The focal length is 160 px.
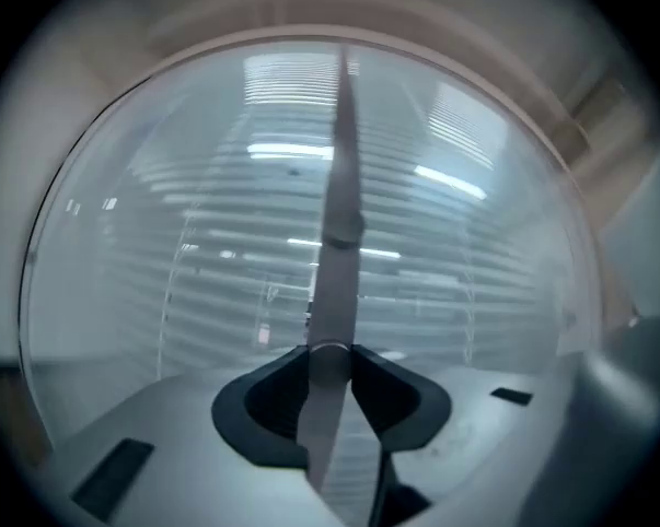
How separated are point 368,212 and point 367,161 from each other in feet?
0.280

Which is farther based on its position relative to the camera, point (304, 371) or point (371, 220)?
point (371, 220)

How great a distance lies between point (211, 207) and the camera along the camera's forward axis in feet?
0.529

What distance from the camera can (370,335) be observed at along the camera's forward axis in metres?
0.147

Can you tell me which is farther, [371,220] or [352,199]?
[371,220]

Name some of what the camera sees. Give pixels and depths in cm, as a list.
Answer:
- tilt wand [340, 179]: 13.1 cm

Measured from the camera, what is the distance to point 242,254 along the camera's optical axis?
0.500 feet

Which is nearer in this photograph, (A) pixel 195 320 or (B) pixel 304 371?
(B) pixel 304 371

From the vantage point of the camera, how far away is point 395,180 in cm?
19.6

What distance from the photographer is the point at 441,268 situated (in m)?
0.171

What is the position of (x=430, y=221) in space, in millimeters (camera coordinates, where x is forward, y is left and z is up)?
(186, -126, 53)

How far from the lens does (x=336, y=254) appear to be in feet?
0.387

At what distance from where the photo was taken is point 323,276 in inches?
4.51

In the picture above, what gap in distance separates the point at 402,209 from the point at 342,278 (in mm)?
130

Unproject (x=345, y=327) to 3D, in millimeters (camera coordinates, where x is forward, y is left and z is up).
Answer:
(108, -11, -44)

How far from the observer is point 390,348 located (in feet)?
0.474

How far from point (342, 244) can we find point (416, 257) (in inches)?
4.00
